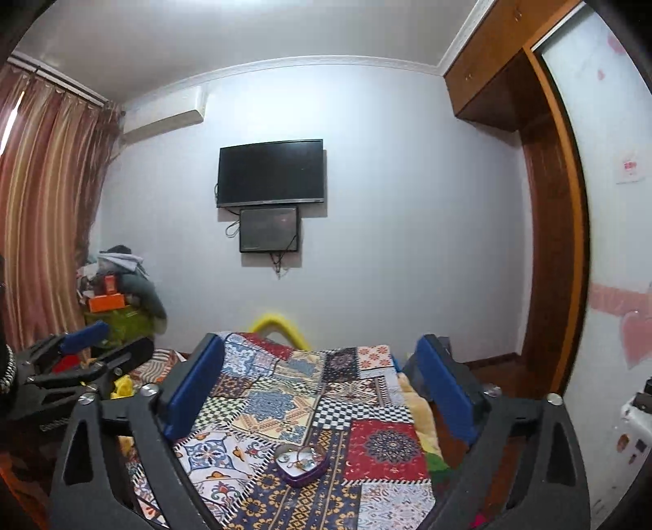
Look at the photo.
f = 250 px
Q: how far past the surface at column 363, row 447 is the surface at column 390, row 333, depth-wise
I need it in m. Tell me briefly.
A: by 1.26 m
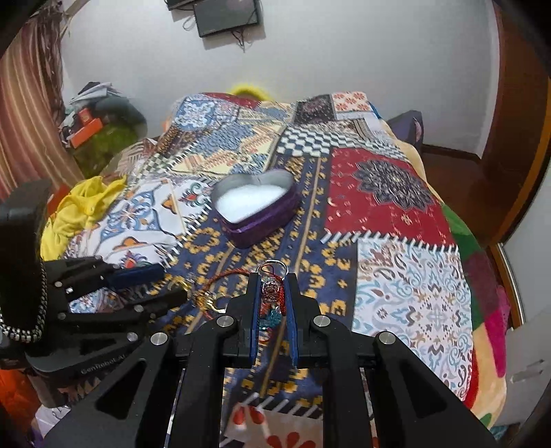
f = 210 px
Q: how far past the surface at column 284, row 395 is the surface at column 264, row 175, depth-wise
I need it in m. Tell me briefly.
A: by 0.15 m
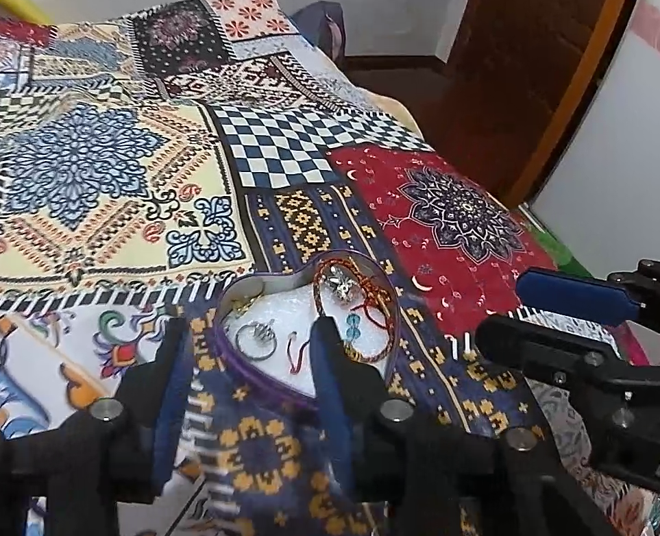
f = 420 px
Q: how far past the surface at column 386, row 334 is the surface at column 115, row 117, depth-wise
I need it in m. Tell me briefly.
A: by 0.07 m
